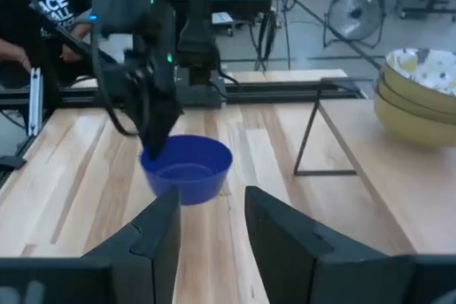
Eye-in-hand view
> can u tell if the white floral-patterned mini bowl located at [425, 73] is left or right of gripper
Right.
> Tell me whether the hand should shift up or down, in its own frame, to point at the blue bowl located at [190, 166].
Down.
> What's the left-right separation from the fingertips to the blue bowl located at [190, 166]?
0.3 cm left.
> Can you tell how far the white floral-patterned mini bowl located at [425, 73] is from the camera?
Around 32.2 cm.
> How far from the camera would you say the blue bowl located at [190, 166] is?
Around 42.3 cm.
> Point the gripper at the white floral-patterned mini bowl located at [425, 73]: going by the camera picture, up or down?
Up.
